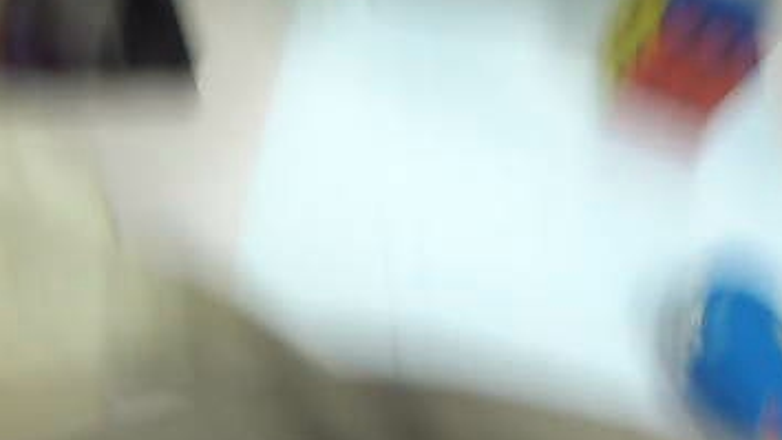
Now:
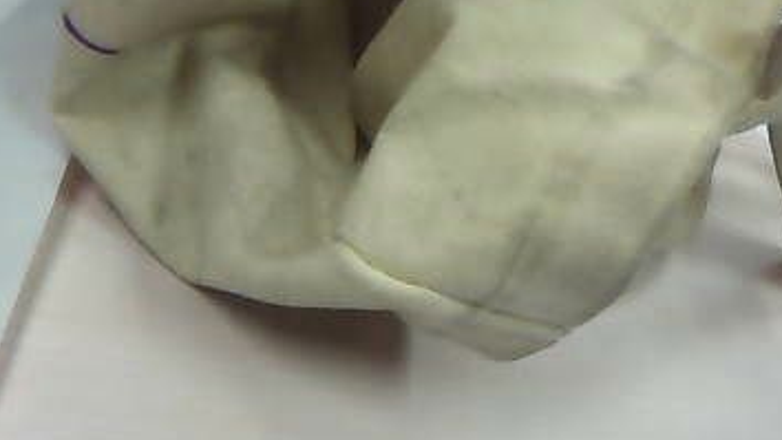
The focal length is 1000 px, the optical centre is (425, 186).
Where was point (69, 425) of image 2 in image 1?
out of view
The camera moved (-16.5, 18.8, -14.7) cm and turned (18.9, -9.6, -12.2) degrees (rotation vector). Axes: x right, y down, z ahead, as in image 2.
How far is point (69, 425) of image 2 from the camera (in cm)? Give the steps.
Same point in image 1: out of view, so can't triangulate
Depth by eye ≈ 22.9 cm
